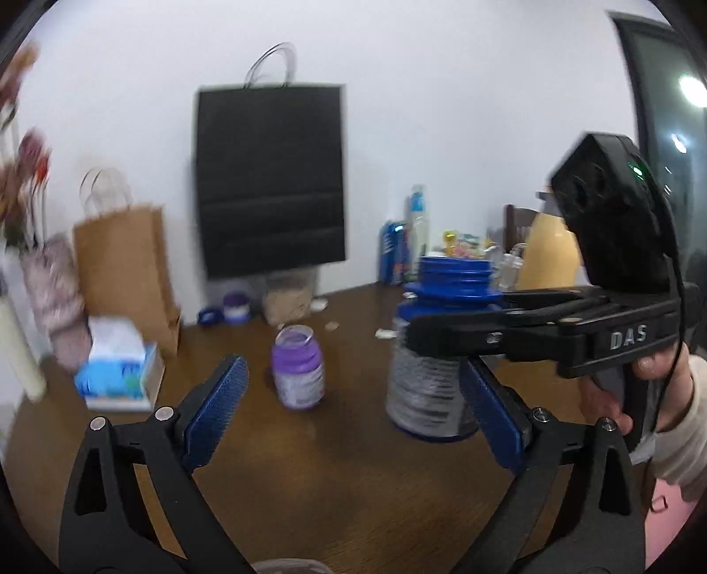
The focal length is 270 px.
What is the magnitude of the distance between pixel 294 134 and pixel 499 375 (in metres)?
0.509

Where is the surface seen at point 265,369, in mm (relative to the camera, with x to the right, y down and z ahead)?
(-132, 136, 392)

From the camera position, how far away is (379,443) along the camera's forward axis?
272mm

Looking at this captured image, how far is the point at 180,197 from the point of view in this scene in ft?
1.399

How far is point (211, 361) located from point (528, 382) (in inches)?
20.44

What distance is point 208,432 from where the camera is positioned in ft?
0.233

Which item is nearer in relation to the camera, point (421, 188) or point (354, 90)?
point (354, 90)

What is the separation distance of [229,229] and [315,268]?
274 mm

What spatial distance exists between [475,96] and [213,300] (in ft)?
3.353

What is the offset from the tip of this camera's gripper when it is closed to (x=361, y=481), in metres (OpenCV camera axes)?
(0.011, 0.170, 0.093)

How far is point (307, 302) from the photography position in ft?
1.766

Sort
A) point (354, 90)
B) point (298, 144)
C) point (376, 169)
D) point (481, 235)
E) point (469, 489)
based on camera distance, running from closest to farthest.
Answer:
point (469, 489), point (298, 144), point (354, 90), point (376, 169), point (481, 235)

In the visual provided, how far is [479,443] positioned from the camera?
0.258 meters

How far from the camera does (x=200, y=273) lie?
494 mm

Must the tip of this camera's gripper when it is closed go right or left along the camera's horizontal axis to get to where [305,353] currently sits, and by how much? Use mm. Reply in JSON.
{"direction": "left", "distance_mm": 52}

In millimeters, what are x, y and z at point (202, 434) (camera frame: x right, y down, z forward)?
(-48, 49, 67)

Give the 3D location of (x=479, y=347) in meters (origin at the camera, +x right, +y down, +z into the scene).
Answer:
(0.052, 0.026, 0.099)

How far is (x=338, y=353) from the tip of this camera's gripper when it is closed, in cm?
32.4

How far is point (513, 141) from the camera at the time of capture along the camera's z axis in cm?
90.0

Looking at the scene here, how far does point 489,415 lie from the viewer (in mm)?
79

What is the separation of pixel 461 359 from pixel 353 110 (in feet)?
2.026

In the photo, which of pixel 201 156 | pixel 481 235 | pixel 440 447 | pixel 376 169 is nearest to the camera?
pixel 440 447

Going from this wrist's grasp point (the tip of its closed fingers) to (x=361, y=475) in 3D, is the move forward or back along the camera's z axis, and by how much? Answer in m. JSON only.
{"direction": "forward", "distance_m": 0.100}

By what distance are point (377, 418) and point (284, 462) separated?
127 mm

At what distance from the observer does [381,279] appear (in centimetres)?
73.9

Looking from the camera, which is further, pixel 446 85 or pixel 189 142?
pixel 446 85
